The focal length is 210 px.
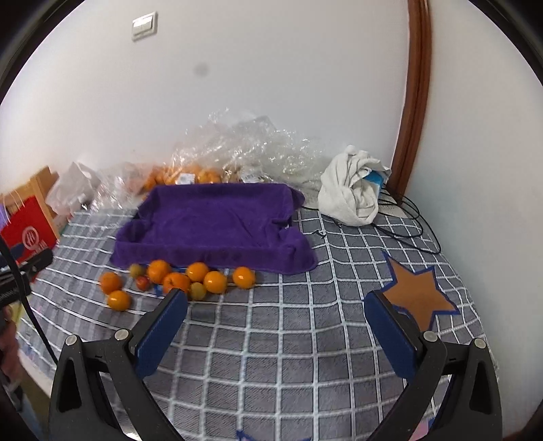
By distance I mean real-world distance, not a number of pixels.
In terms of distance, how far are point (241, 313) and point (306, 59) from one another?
0.603m

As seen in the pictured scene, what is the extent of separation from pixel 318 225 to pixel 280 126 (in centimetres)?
32.0

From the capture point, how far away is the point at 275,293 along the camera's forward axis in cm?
29.3

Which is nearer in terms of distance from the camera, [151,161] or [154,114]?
[154,114]

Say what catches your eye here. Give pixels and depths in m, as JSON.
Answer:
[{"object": "matt woven checked bedcover", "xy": [305, 339], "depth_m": 0.236}, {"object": "fuzzy purple towel", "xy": [217, 221], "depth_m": 0.412}]

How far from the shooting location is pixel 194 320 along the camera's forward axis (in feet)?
0.825

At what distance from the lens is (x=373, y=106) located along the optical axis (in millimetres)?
491

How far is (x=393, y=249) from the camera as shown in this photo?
0.369 metres

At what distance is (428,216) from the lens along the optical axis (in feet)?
1.564

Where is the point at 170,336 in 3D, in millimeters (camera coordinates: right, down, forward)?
(-50, 50, 81)

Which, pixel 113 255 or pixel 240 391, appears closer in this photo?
pixel 240 391

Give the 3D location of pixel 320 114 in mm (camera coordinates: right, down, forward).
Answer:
(127, -329, 516)

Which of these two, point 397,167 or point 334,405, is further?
point 397,167

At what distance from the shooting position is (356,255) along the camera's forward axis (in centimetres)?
35.2

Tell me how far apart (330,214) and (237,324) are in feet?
0.893

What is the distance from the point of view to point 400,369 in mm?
60

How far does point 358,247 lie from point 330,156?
0.305 meters

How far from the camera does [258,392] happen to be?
0.598 ft
